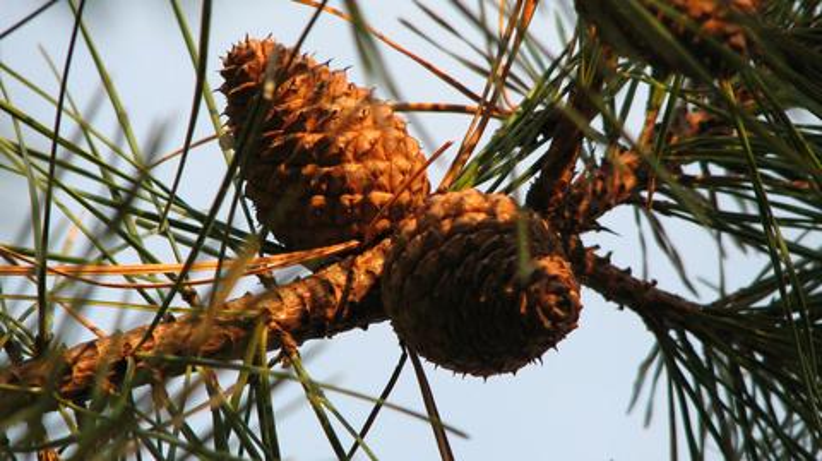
Operator: Can you measure the small pine cone seen at (319, 149) to point (288, 136)?
Robot: approximately 11 mm
Operator: Can you measure point (406, 285) to the tree branch seen at (625, 287)?
Robot: approximately 105 mm
Operator: Can you measure point (439, 242) to point (225, 336)?
Robot: approximately 73 mm
Operator: Has the small pine cone seen at (319, 149) got more than 1000 mm of space between it and the camera? (Y/N)
Robot: N
Operator: Does the tree branch seen at (625, 287) fall at a range of less than 500 mm from the camera? (Y/N)
Robot: N
